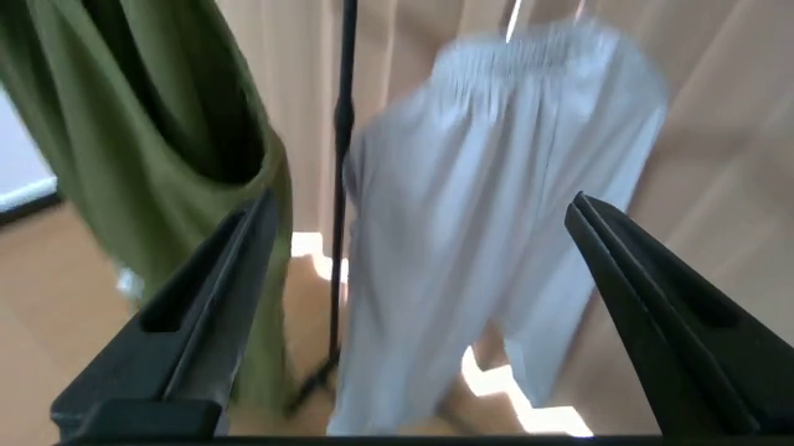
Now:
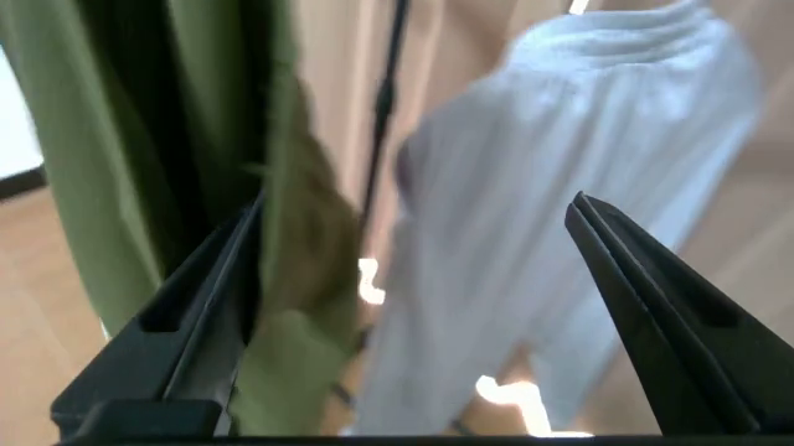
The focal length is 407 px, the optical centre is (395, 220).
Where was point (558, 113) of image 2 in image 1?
[474, 121]
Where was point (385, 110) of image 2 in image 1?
[347, 127]
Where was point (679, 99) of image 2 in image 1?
[586, 100]
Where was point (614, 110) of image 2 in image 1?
[528, 115]
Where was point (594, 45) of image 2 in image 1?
[498, 61]
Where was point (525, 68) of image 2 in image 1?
[440, 85]
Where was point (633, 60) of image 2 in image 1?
[536, 70]
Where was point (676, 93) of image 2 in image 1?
[582, 94]
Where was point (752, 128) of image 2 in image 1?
[665, 120]
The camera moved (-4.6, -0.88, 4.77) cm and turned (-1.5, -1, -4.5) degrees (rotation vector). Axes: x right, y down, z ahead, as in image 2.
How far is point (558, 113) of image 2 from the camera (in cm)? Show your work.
Same point in image 1: (474, 121)
Lens distortion: small
Without the rotation = (474, 121) rotated by (1.5, 1, 4.5) degrees = (490, 116)
Disparity in x = 490 - 558 = -68 px
Pixels from centre = 490 - 395 = 95 px
Depth = (focal length × move right - pixels from centre × move ahead) / disparity = (407 × (-4.6) - 95 × 4.77) / (-68) = (-1872.2 - 453.15) / (-68) = -2325.35 / (-68) = 34.2 cm
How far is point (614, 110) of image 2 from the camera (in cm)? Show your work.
Same point in image 1: (528, 115)
Lens distortion: small
Without the rotation = (528, 115) rotated by (1.5, 1, 4.5) degrees = (545, 114)
Disparity in x = 545 - 614 = -69 px
Pixels from centre = 545 - 395 = 150 px
Depth = (focal length × move right - pixels from centre × move ahead) / disparity = (407 × (-4.6) - 150 × 4.77) / (-69) = (-1872.2 - 715.5) / (-69) = -2587.7 / (-69) = 37.5 cm
